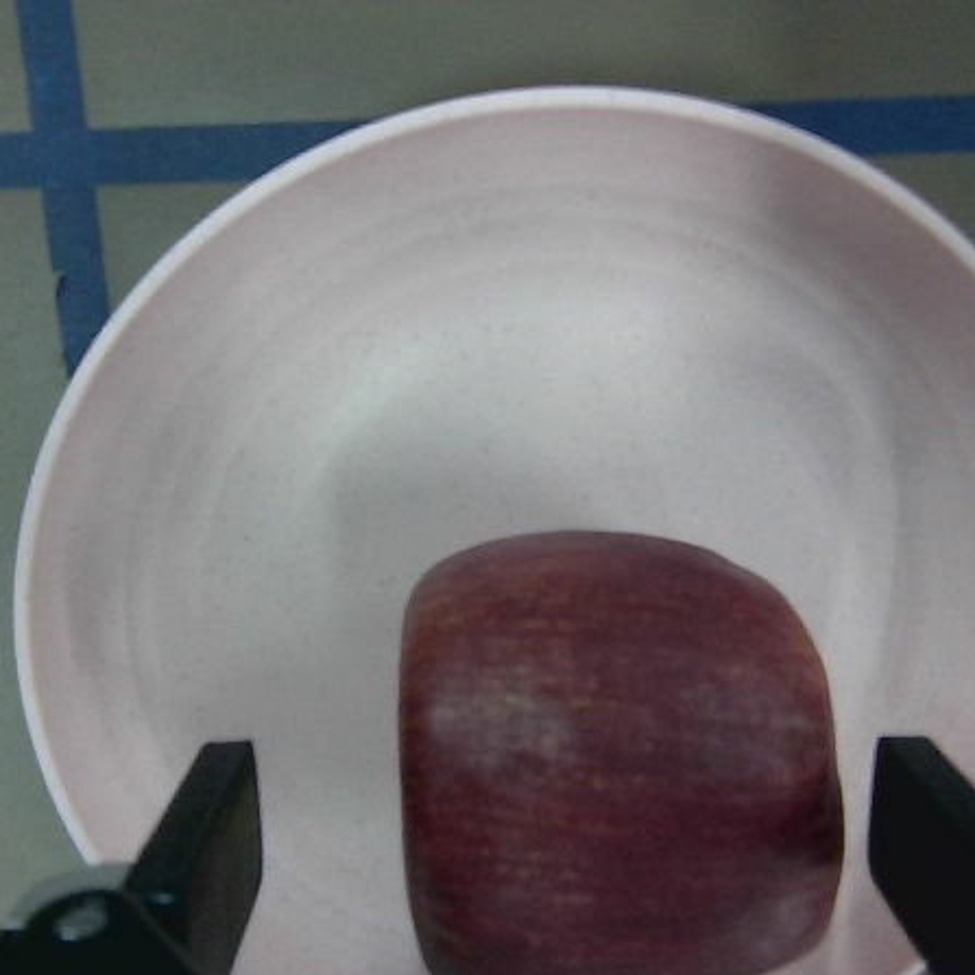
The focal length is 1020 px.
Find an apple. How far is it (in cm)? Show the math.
Position in the image: (624, 816)
Endpoints: (403, 780), (834, 757)
Apparent span = √((834 − 403)² + (780 − 757)²) = 432 px
Real span ≈ 6.0 cm
Depth = focal length × real span ÷ apparent span = 1020 × 6.0 ÷ 432 = 14.2 cm
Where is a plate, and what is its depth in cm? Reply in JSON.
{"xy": [550, 306], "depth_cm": 19.0}
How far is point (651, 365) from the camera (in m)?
0.193
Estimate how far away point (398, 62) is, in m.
0.181
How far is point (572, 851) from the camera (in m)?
0.133
